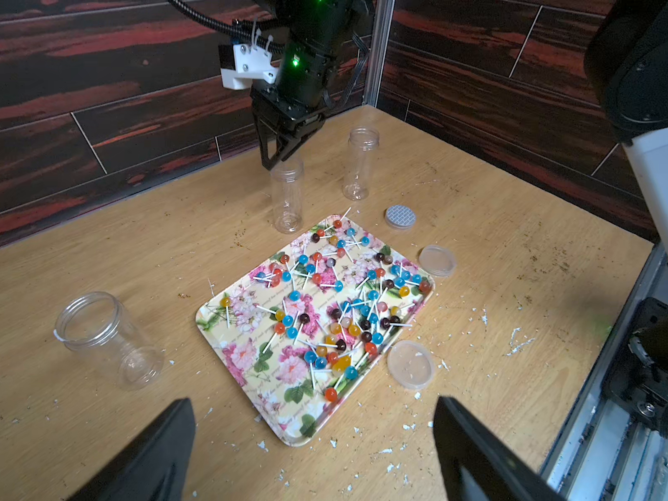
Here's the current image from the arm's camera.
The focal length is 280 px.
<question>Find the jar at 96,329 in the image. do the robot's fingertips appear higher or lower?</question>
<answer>lower</answer>
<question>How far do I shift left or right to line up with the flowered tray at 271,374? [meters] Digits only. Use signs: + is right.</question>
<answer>-0.044</answer>
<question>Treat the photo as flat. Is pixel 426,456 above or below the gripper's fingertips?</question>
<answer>below</answer>
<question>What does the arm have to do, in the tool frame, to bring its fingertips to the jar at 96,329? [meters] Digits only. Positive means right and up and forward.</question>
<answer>(-0.207, -0.097, 0.151)</answer>
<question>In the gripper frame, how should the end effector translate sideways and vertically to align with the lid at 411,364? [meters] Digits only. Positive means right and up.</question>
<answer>(0.129, -0.187)</answer>
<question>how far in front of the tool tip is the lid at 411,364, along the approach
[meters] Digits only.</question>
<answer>0.194</answer>
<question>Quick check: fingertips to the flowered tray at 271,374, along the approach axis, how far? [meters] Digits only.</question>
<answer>0.180</answer>
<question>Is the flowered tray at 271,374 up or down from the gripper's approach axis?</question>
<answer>down</answer>
